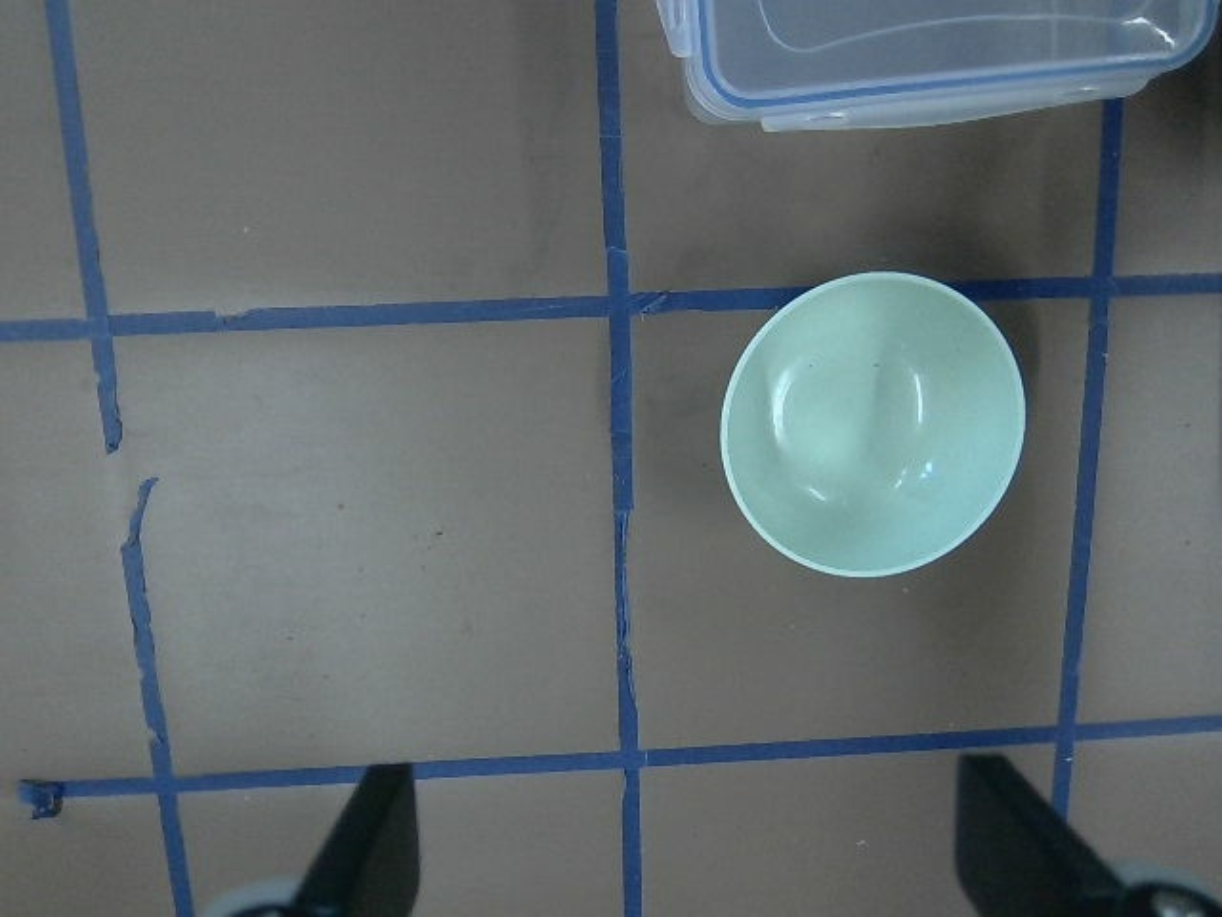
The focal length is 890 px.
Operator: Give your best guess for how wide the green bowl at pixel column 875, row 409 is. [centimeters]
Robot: around 13.4 centimeters
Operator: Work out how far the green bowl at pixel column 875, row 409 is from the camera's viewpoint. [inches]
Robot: around 17.4 inches
